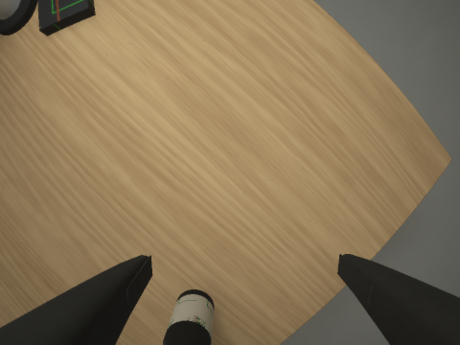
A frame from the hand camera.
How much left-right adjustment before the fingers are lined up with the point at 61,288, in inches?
9.6 in to the left.
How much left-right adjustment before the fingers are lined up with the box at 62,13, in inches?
8.9 in to the left.
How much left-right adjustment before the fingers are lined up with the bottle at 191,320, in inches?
1.9 in to the left.
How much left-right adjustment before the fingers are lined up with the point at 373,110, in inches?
6.9 in to the right.
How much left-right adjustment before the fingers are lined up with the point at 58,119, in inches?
9.1 in to the left.
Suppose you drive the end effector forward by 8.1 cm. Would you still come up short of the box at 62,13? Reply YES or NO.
YES.
